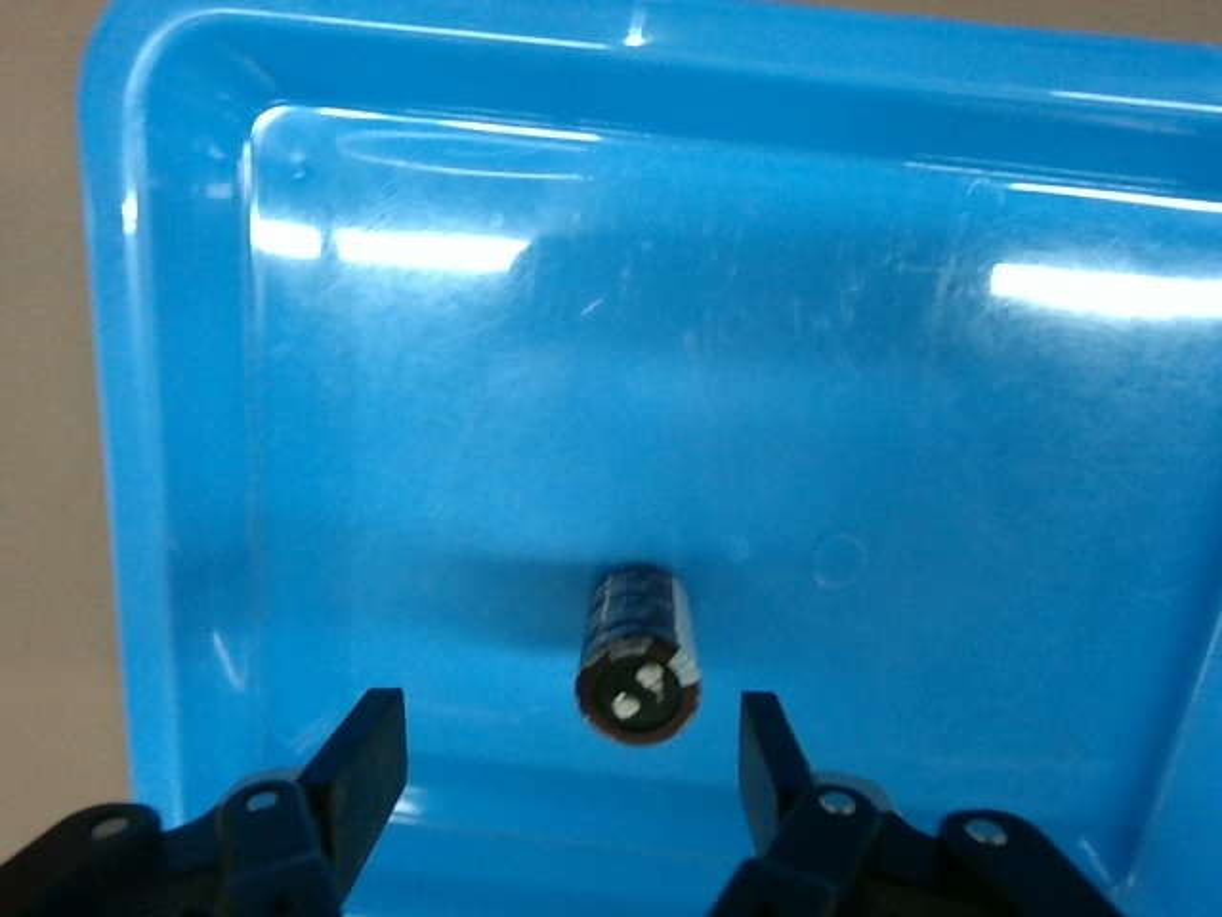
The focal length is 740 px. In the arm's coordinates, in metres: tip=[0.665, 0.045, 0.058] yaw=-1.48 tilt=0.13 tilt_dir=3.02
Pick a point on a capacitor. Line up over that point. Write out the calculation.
Capacitor: at (634, 652)
Spot straight below the gripper: (575, 711)
Offset right in the image ≈ 0.015 m
Offset up in the image ≈ 0.016 m
Image right, in the arm's axes = (cos(yaw), sin(yaw)) = (cos(-1.48), sin(-1.48)) = (0.091, -0.996)
Image up, in the arm's axes = (-sin(yaw), cos(yaw)) = (0.996, 0.091)
Move = offset right × image right + offset up × image up = 0.015 × (0.091, -0.996) + 0.016 × (0.996, 0.091) = (0.017, -0.013) m
Goal = tip + move = (0.665, 0.045) + (0.017, -0.013) = (0.682, 0.032) m
Distance to move = √(0.017² + (-0.013)²) = 0.021 m
Lined up before moving (within 0.02 m)? 0.021 ≥ 0.02, so no
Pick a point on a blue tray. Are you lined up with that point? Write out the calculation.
Blue tray: at (174, 383)
Spot straight below the gripper: (575, 711)
Offset right in the image ≈ -0.100 m
Offset up in the image ≈ 0.078 m
Image right, in the arm's axes = (cos(yaw), sin(yaw)) = (cos(-1.48), sin(-1.48)) = (0.091, -0.996)
Image up, in the arm's axes = (-sin(yaw), cos(yaw)) = (0.996, 0.091)
Move = offset right × image right + offset up × image up = -0.100 × (0.091, -0.996) + 0.078 × (0.996, 0.091) = (0.069, 0.107) m
Goal = tip + move = (0.665, 0.045) + (0.069, 0.107) = (0.734, 0.152) m
Distance to move = √(0.069² + 0.107²) = 0.127 m
Lined up (within 0.02 m)? 0.127 ≥ 0.02, so no
